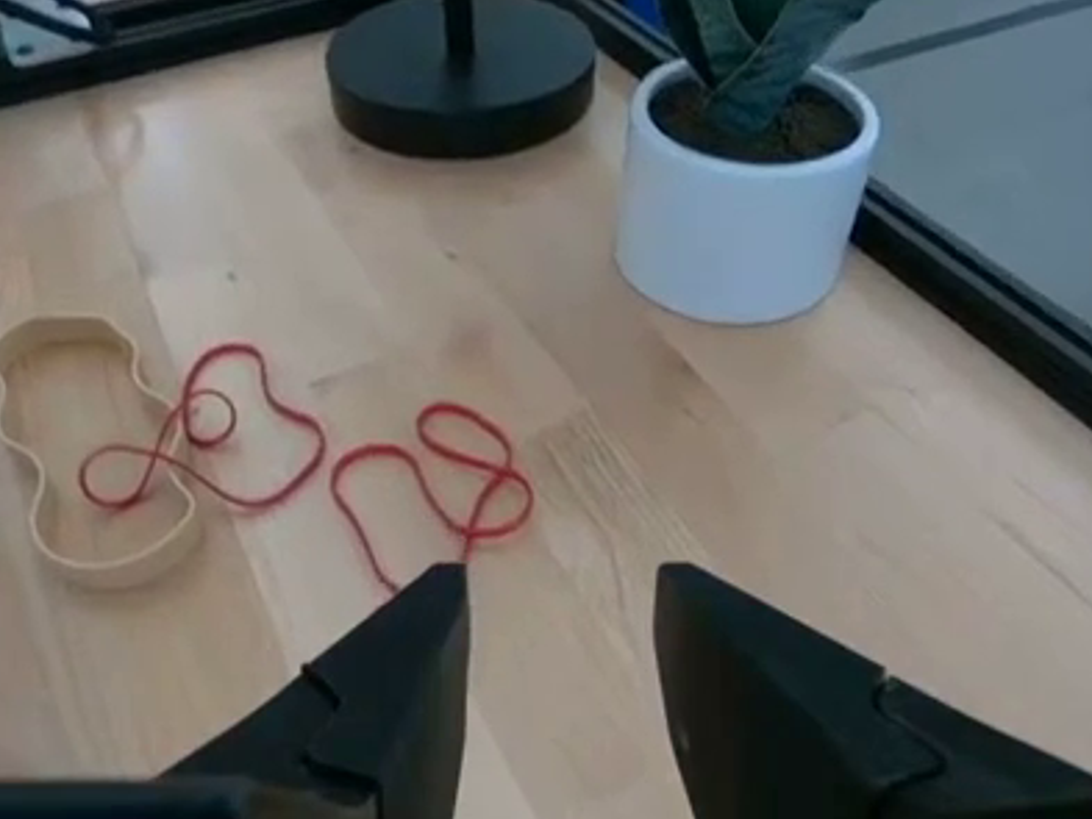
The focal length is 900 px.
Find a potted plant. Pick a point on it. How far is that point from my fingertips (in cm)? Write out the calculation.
Where the fingertips would meet: at (558, 598), depth ~ 10.9 cm
Potted plant: at (754, 129), depth ~ 35.3 cm
Forward = object depth - fingertip depth = 35.3 - 10.9 = 24.4 cm
Right of the fingertips ~ 10.1 cm
Down from the fingertips ~ -14.3 cm
Total distance = sqrt(forward**2 + right**2 + down**2) = sqrt(24.4**2 + 10.1**2 + (-14.3)**2) = 30.0 cm
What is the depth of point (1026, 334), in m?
0.346
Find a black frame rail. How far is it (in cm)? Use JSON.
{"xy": [248, 9], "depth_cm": 56.1}
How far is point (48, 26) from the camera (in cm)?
52.1
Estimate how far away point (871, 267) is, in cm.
40.1
